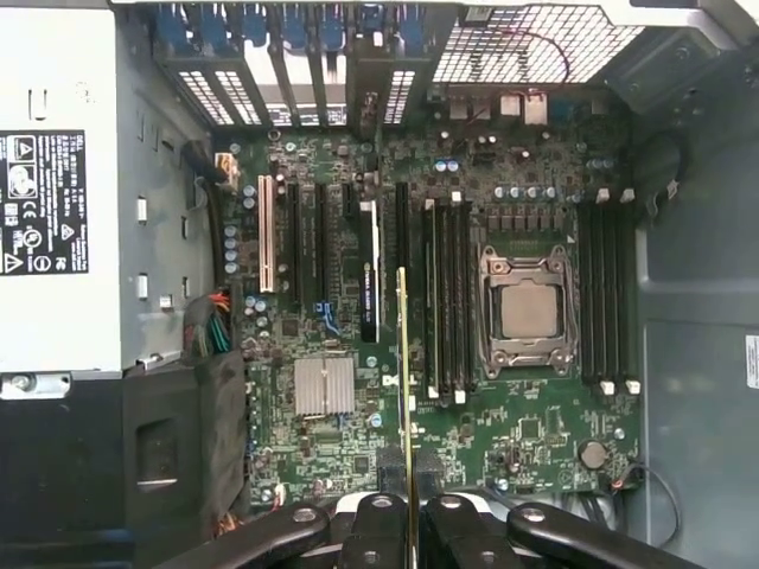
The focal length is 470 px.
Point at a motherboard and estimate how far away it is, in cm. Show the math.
Position in the image: (504, 219)
Edge pixels: (232, 319), (633, 298)
Apparent size = sqrt((633 - 232)**2 + (319 - 298)**2) = 402 px
True size ~ 31.0 cm
Depth = focal length * true size / apparent size = 470 * 31.0 / 402 = 36.2 cm
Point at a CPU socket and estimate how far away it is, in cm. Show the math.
Position in the image: (525, 293)
Edge pixels: (527, 259), (529, 366)
Apparent size = sqrt((529 - 527)**2 + (366 - 259)**2) = 107 px
True size ~ 8.2 cm
Depth = focal length * true size / apparent size = 470 * 8.2 / 107 = 36.0 cm
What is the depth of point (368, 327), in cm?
29.3
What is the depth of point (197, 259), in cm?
31.8
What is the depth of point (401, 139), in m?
0.364
